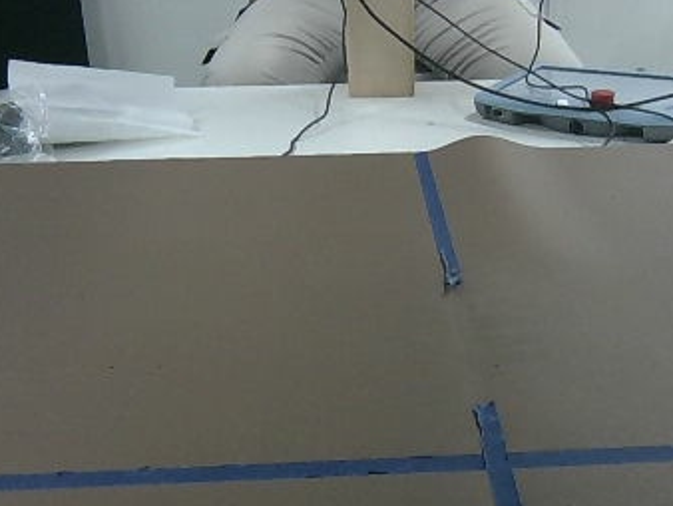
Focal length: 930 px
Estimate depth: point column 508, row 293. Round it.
48 centimeters.

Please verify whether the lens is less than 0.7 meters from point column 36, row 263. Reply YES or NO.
YES.

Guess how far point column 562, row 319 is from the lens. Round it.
45 centimeters.

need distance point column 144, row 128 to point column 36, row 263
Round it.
61 centimeters.

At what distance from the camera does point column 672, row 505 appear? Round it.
32 centimeters.

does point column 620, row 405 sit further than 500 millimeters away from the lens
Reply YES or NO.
NO.

